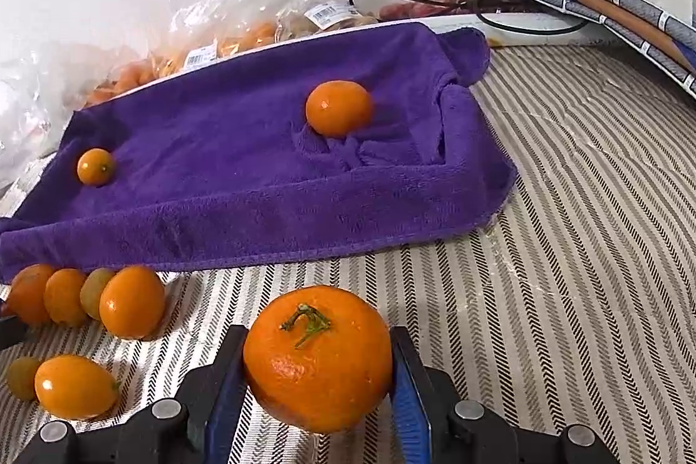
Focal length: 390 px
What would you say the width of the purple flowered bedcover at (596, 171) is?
Purple flowered bedcover not found.
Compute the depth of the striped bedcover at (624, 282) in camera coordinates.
Roughly 12.0 cm.
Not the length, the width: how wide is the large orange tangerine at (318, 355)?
Roughly 4.0 cm.
